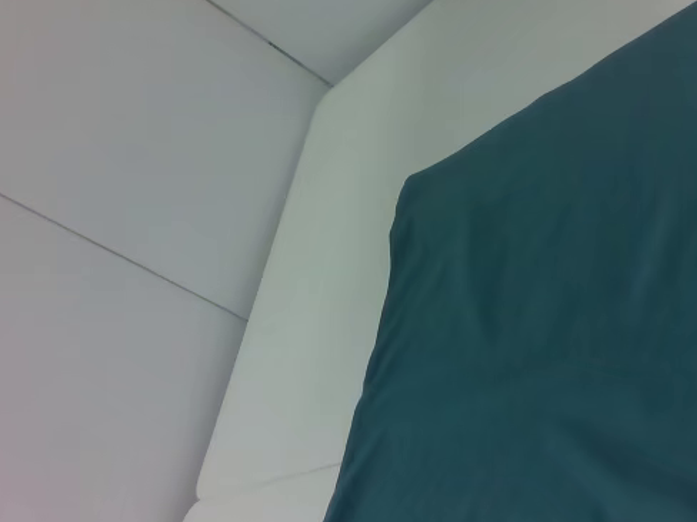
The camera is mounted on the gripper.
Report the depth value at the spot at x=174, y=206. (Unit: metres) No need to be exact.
It's roughly 1.05 metres from the lens.
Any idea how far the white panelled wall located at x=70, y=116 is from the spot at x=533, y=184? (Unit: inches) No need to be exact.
Roughly 23 inches.
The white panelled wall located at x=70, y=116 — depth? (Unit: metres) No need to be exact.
About 1.00 metres.
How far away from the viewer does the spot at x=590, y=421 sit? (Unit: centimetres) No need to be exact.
Its depth is about 50 centimetres.
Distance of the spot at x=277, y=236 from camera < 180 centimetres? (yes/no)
yes
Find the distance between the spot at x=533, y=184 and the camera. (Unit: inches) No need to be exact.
Close to 26 inches.
